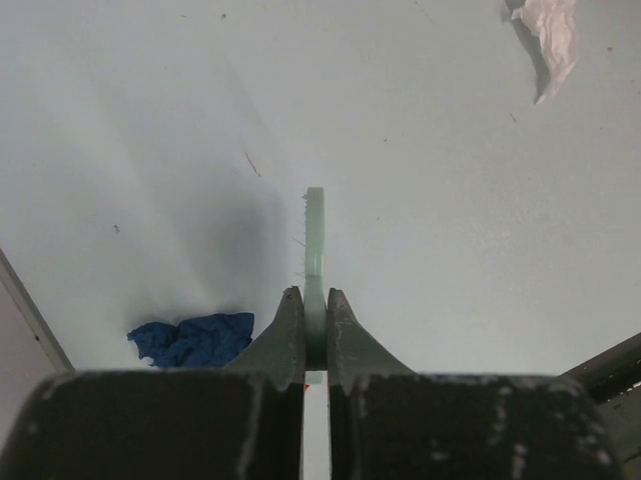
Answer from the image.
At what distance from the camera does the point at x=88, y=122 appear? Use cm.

35.5 cm from the camera.

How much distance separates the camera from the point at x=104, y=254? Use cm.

The depth is 36.3 cm.

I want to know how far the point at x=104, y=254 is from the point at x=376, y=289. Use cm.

About 25.2 cm.

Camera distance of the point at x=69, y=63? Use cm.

About 35.1 cm from the camera.

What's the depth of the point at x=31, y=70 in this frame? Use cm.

35.1 cm, roughly.

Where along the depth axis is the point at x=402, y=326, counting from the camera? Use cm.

Close to 36.7 cm.

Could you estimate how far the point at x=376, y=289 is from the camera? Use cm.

Roughly 36.4 cm.

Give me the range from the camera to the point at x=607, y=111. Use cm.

Around 35.3 cm.

